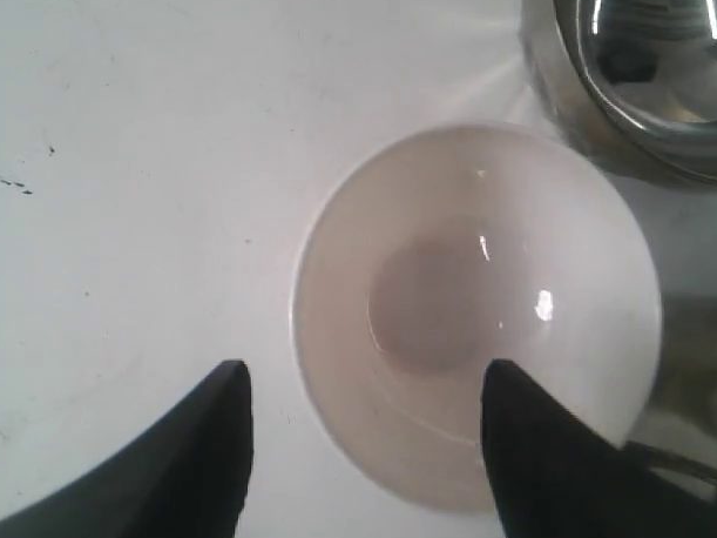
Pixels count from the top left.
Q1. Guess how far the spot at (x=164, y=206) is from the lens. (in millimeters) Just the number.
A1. 199

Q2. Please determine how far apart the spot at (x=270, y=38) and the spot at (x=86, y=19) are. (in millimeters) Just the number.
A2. 63

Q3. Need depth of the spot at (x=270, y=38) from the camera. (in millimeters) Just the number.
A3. 211

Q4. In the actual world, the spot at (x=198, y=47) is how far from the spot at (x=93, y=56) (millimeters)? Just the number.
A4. 35

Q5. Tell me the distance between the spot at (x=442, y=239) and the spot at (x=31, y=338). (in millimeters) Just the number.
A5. 144

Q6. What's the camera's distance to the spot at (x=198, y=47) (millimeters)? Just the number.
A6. 206

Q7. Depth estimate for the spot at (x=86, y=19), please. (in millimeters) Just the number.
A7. 200

